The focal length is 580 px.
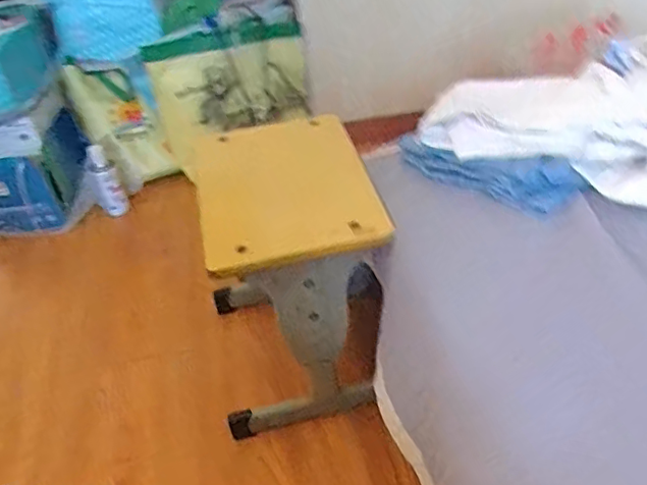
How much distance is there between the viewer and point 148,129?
1.535 m

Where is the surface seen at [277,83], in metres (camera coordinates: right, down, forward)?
(-0.112, -0.389, 1.461)

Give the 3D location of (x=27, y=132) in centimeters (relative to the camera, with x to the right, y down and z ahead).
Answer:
(-68.7, -25.2, 137.6)

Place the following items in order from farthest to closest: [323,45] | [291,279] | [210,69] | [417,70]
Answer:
[417,70] > [323,45] > [210,69] > [291,279]

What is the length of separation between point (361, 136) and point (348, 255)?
93.6 centimetres

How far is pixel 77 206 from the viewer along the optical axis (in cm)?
147.8

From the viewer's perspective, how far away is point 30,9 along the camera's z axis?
1501mm

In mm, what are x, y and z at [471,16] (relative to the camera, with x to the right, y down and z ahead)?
(414, -629, 1673)

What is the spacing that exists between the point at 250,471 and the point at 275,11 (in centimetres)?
100.0

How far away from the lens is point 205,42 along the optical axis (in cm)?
137.0

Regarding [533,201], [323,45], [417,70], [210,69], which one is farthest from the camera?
[417,70]

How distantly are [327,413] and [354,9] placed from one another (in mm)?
1000

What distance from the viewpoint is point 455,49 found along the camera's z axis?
1.717 meters

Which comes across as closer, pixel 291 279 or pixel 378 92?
pixel 291 279

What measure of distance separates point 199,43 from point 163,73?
11.2 cm

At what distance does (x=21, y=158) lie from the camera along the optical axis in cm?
138.9

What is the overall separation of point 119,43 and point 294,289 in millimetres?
1130

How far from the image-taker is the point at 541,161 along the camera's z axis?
2.322ft

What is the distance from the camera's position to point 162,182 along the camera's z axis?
1.478m

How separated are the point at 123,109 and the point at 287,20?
0.480 meters

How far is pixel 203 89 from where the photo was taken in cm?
139.8

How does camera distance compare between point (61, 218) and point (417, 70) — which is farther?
point (417, 70)

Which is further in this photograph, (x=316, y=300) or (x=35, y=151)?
(x=35, y=151)
